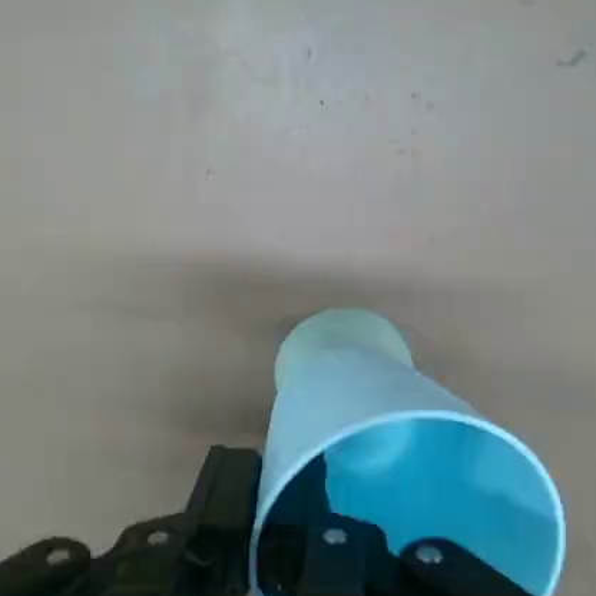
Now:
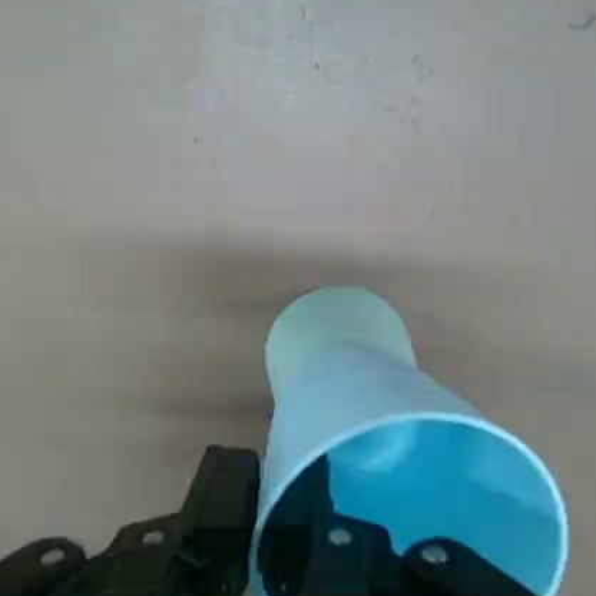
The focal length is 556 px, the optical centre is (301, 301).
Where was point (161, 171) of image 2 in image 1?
[175, 197]
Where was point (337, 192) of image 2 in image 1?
[341, 217]
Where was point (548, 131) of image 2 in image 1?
[539, 158]
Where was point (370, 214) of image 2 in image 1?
[372, 237]
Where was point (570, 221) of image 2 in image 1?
[563, 243]
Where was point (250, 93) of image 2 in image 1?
[259, 125]
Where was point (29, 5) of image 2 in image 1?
[54, 44]
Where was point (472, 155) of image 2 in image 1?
[468, 181]
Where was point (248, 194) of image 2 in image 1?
[257, 218]
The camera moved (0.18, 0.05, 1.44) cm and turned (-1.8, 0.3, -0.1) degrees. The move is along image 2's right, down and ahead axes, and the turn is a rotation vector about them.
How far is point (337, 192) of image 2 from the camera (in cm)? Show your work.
Match in image 1: (341, 217)
Lens distortion: small
Without the rotation = (341, 217) rotated by (1.8, -0.3, 0.1) degrees = (338, 199)
Shift in y = 199 - 192 = 7 px, too small to triangulate
Depth by eye ~ 27.1 cm
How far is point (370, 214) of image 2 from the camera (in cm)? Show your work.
Match in image 1: (372, 237)
Lens distortion: small
Without the rotation = (372, 237) rotated by (1.8, -0.3, 0.1) degrees = (369, 219)
Shift in y = 219 - 214 = 5 px, too small to triangulate
Depth by eye ~ 27.3 cm
